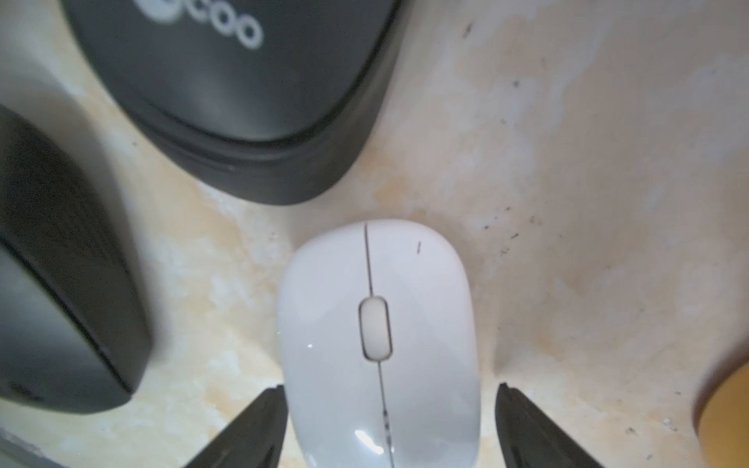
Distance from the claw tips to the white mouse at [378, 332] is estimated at 3.8 centimeters.
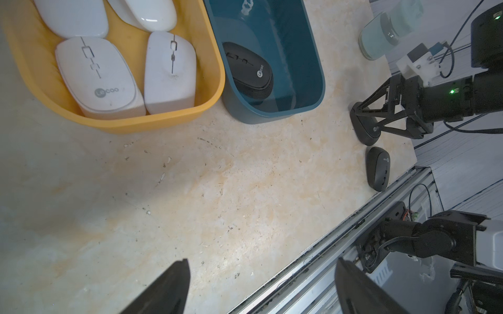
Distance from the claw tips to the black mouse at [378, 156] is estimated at 41.8 centimeters.
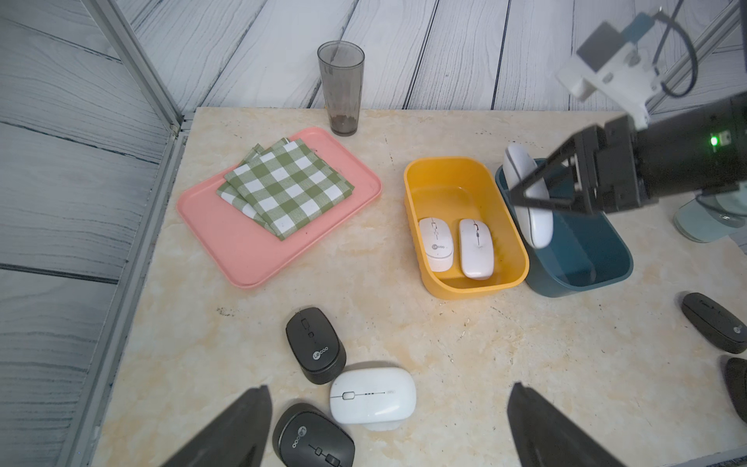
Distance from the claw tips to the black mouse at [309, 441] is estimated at 25.7 centimeters.
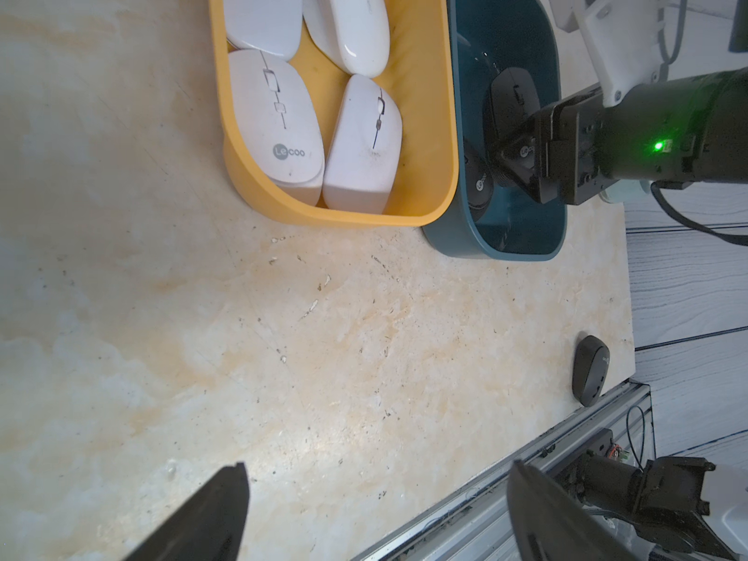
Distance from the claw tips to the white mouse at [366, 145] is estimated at 20.7 centimeters.
